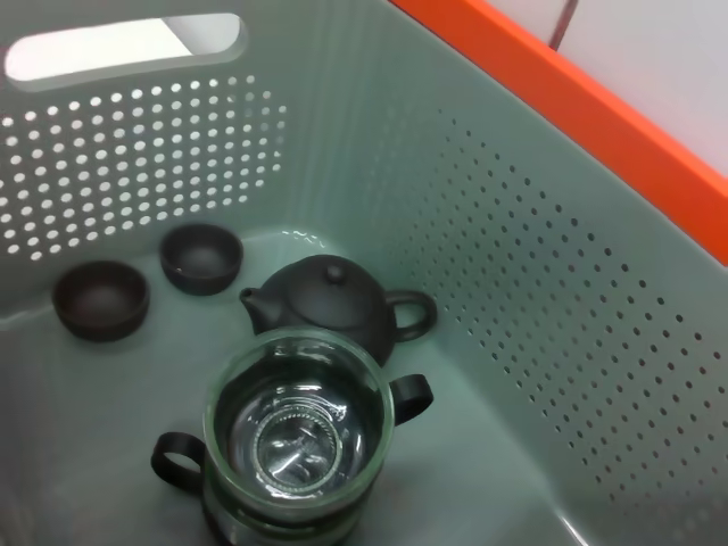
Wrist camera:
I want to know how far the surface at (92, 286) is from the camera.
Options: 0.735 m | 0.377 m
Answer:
0.377 m
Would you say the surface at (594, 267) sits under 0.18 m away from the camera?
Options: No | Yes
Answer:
No
